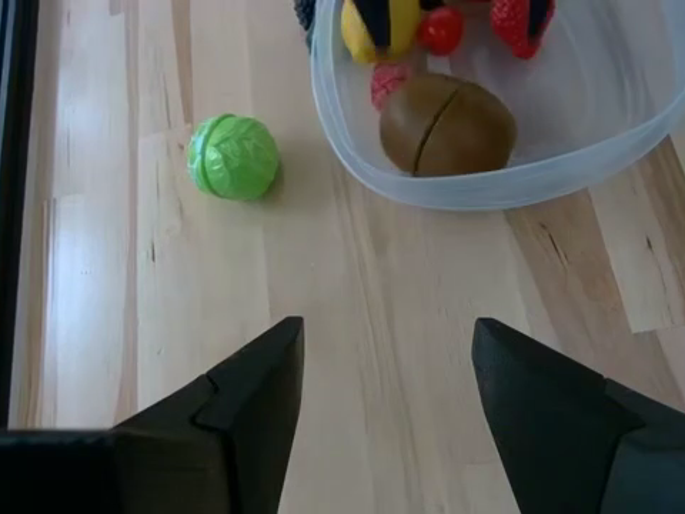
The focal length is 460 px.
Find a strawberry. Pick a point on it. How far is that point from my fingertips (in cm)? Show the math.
Where the fingertips would meet: pixel (399, 342), depth ≈ 11.0 cm
Strawberry: pixel (521, 22), depth ≈ 23.1 cm
Forward = object depth − fingertip depth = 23.1 − 11.0 = 12.1 cm
Right of the fingertips ≈ 7.3 cm
Down from the fingertips ≈ -14.0 cm
Straight-line distance = √(forward² + right² + down²) = √(12.1² + 7.3² + (-14.0)²) = 19.9 cm
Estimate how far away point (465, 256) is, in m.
0.236
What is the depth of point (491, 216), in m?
0.238
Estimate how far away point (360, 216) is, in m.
0.257
